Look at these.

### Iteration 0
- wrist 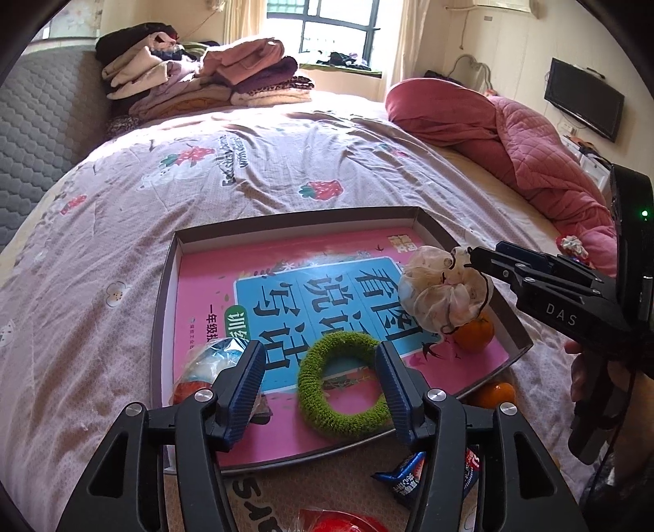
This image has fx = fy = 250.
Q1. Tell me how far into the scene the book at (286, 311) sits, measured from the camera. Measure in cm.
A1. 21.1 cm

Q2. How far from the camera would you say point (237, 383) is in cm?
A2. 8.4 cm

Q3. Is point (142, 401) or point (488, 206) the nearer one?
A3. point (142, 401)

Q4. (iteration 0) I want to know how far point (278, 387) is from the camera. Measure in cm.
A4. 16.5 cm

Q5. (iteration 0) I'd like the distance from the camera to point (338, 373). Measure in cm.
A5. 17.5 cm


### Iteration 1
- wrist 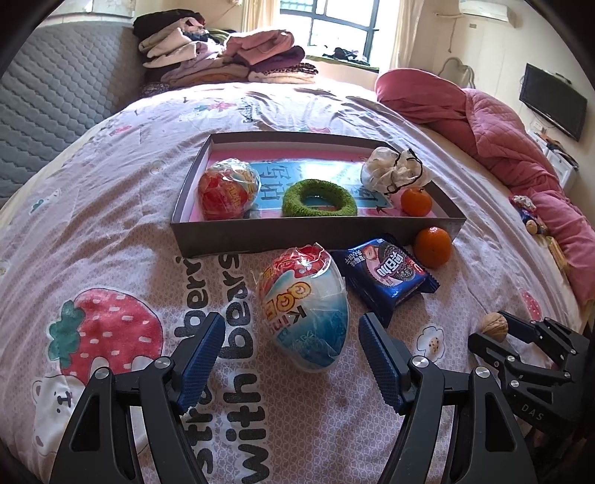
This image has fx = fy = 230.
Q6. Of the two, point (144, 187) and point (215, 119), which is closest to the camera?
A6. point (144, 187)

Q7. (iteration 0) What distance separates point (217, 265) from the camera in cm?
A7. 23.9 cm


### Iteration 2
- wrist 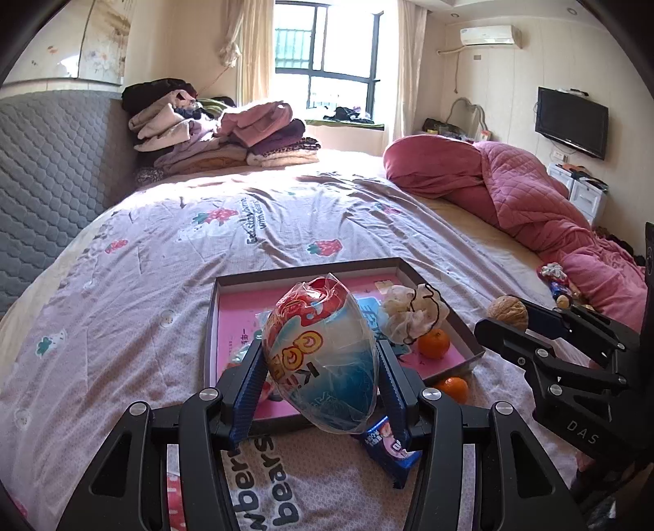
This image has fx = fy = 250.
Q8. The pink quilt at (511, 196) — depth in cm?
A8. 57.0 cm


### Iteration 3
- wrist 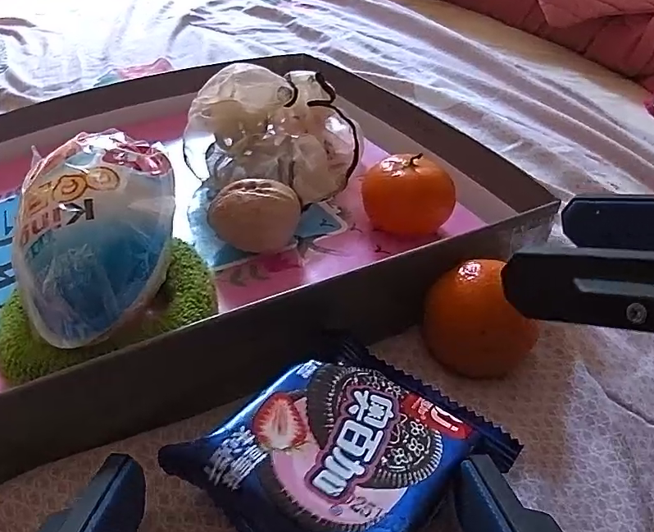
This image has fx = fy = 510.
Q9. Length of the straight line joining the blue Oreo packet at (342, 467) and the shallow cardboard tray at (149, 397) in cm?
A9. 5.7 cm


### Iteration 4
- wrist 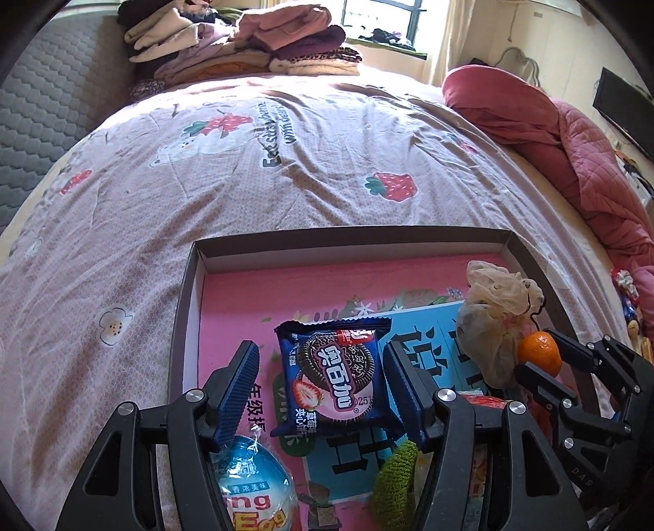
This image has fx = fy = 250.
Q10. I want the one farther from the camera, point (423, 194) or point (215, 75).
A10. point (215, 75)

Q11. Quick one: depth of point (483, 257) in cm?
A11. 21.5 cm

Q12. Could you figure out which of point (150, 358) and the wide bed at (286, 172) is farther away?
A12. the wide bed at (286, 172)

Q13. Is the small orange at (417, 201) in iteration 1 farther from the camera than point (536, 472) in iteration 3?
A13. yes

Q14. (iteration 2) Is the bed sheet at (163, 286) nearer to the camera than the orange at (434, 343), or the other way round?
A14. the orange

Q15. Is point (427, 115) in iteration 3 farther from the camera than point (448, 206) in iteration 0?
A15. no

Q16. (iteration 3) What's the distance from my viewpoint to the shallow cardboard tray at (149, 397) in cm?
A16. 12.8 cm

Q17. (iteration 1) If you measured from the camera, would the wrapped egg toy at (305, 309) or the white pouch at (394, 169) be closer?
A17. the wrapped egg toy

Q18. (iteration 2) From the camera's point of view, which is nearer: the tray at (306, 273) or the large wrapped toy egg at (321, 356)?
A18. the large wrapped toy egg

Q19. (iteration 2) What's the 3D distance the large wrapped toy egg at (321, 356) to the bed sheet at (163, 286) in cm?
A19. 37.0 cm

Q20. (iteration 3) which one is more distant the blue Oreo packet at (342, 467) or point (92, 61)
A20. point (92, 61)

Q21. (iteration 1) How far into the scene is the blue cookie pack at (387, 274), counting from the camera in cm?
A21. 15.2 cm

